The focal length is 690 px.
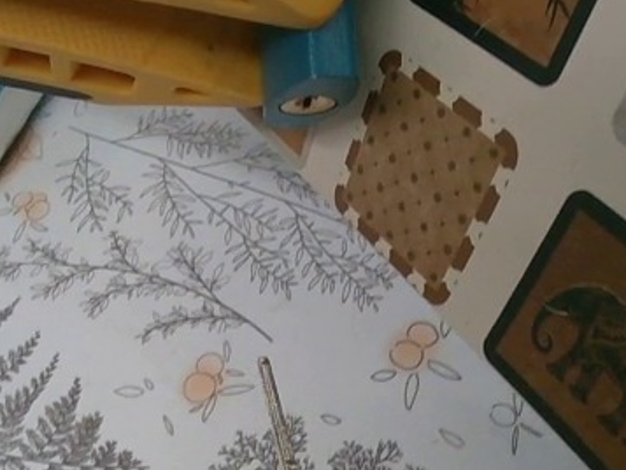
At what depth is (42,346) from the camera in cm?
22.1

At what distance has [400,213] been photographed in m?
0.10

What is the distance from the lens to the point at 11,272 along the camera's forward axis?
9.58 inches

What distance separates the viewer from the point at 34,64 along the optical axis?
4.41 inches

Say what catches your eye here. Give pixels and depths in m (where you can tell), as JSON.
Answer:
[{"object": "padlock", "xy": [307, 69], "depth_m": 0.095}, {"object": "key", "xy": [284, 446]}]

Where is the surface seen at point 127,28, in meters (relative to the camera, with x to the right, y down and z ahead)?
(-0.028, -0.030, 0.105)

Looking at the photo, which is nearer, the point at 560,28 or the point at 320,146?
the point at 560,28

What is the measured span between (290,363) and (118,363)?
55mm

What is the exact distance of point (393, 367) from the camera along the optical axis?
0.20 metres

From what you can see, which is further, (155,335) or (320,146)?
(155,335)

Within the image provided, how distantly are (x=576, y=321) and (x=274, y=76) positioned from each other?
5.3cm

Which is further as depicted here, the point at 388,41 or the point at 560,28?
the point at 388,41

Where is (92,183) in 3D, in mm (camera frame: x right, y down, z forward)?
(-84, -19, 263)

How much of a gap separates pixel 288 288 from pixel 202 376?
0.126 feet

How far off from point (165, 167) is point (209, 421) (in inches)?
4.18

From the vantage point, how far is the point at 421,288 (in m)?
0.10

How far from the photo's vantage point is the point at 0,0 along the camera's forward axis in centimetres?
10.1

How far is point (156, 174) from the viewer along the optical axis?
260 millimetres
